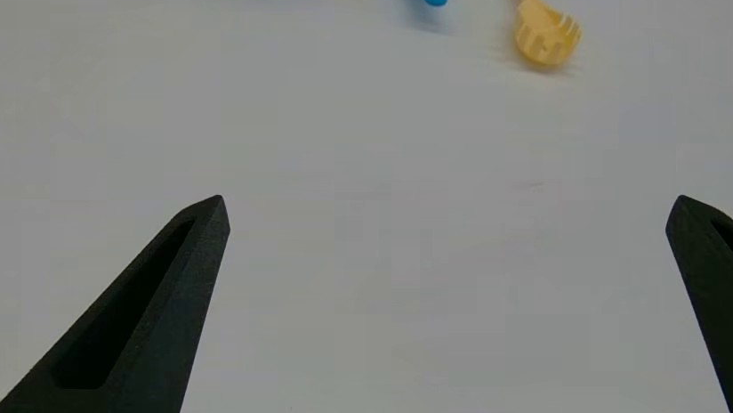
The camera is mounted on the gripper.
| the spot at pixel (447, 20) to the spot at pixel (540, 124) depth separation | 62 millimeters. |
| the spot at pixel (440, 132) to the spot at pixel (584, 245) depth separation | 43 millimeters. |
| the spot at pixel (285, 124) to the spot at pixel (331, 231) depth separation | 44 millimeters. |
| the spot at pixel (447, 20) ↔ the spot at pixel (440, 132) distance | 117 millimeters. |
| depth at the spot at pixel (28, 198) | 259 millimeters. |
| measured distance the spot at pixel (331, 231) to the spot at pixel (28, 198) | 134 millimeters. |
